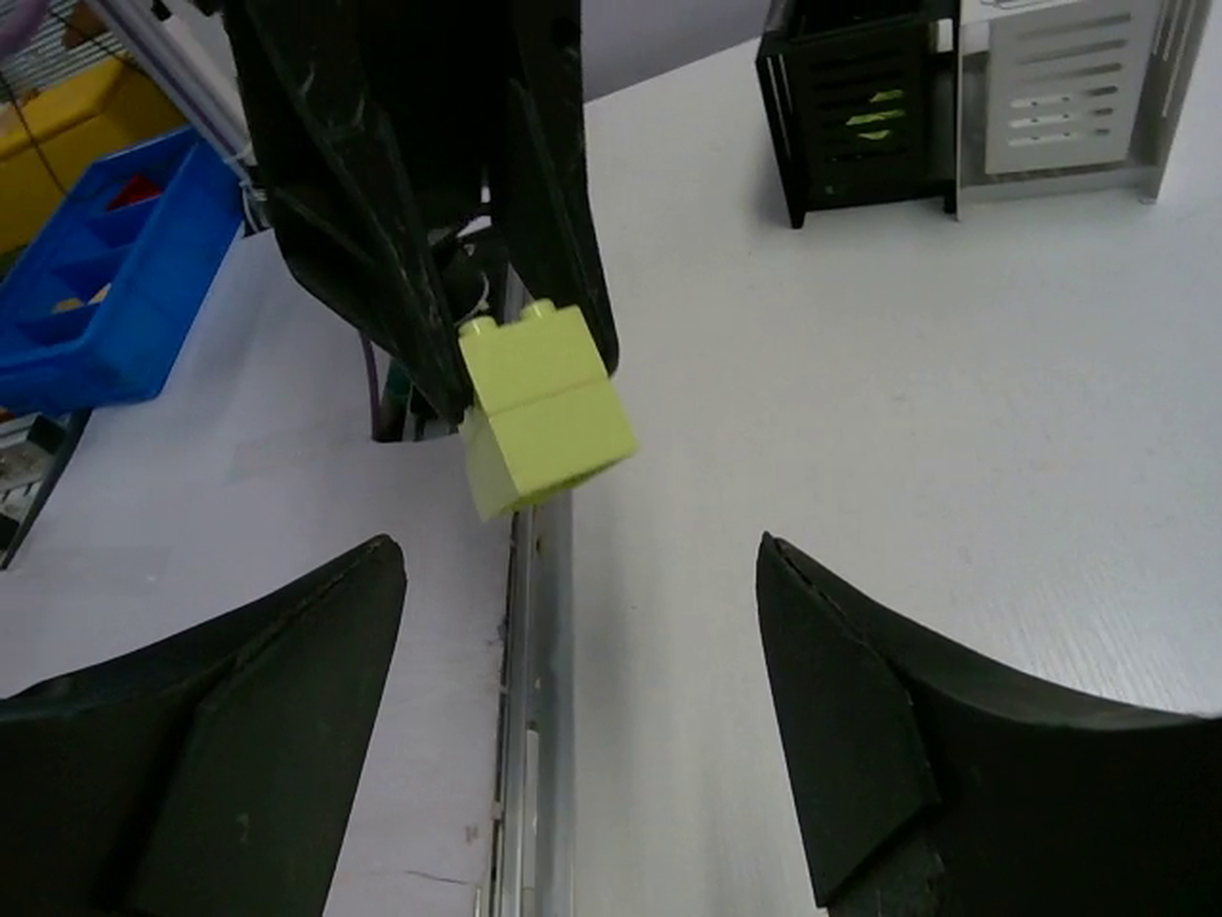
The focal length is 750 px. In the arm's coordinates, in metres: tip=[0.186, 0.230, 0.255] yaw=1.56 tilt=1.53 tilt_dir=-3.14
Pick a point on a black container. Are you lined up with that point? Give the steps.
Black container: at (860, 81)
Where the gripper would land if lowered vertically: (774, 813)
Offset right in the picture ≈ 0.115 m
Offset up in the picture ≈ 0.371 m
Picture right, in the arm's axes = (cos(yaw), sin(yaw)) = (cos(1.56), sin(1.56)) = (0.011, 1.000)
Picture up, in the arm's axes = (-sin(yaw), cos(yaw)) = (-1.000, 0.011)
Move = offset right × picture right + offset up × picture up = 0.115 × (0.011, 1.000) + 0.371 × (-1.000, 0.011) = (-0.370, 0.119) m
Goal = tip + move = (0.186, 0.230) + (-0.370, 0.119) = (-0.184, 0.349) m
Length of the move = √((-0.370)² + 0.119²) = 0.389 m
Lined up (within 0.02 m)? 0.389 ≥ 0.02, so no
